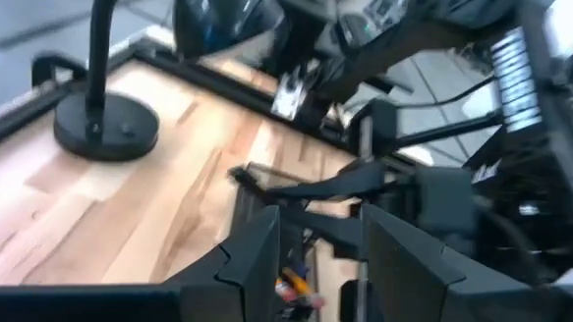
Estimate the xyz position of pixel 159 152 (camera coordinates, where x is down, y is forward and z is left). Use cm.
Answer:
(-1.2, 46.6, 18.4)

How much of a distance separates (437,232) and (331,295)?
0.813 ft

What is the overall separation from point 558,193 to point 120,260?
0.382 meters

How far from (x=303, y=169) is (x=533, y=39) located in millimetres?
383

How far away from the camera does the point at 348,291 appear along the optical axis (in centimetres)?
26.0

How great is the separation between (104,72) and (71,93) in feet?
0.217

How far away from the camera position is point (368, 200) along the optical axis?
25.6 centimetres

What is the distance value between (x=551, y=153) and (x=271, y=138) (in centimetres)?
44.8

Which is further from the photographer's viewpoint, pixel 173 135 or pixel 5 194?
pixel 173 135

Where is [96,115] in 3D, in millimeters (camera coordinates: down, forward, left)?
(-61, 431, 255)

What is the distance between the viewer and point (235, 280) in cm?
5.9

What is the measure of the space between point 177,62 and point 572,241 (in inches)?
25.53

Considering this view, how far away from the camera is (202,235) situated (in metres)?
0.393

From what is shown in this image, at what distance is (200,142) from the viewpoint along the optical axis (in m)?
0.516

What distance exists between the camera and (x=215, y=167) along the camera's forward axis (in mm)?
490

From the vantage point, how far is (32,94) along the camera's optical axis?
0.431 m

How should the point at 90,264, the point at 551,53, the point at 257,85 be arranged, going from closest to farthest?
the point at 551,53, the point at 90,264, the point at 257,85

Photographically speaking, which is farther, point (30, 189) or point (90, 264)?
point (30, 189)

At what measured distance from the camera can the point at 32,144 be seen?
1.278 feet

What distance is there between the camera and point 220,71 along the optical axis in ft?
2.222

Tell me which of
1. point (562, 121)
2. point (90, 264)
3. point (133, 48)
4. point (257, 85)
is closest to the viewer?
point (562, 121)

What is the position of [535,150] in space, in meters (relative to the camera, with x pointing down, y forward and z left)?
(-0.007, 0.224, -0.179)

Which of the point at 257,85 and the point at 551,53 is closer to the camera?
the point at 551,53
